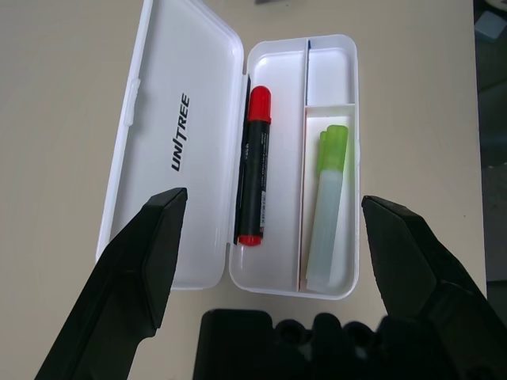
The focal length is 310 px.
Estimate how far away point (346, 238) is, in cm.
21.3
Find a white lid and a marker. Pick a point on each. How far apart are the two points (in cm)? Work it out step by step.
White lid: pixel (192, 55), depth ≈ 21.8 cm
Marker: pixel (252, 210), depth ≈ 21.8 cm
Offset in the image plane ≈ 11.6 cm
Depth offset = 21.8 - 21.8 = 0.0 cm
Straight-line distance = √(offset in the image plane² + depth offset²) = √(11.6² + 0.0²) = 11.6 cm
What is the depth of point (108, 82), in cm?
29.5
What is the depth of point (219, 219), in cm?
22.0
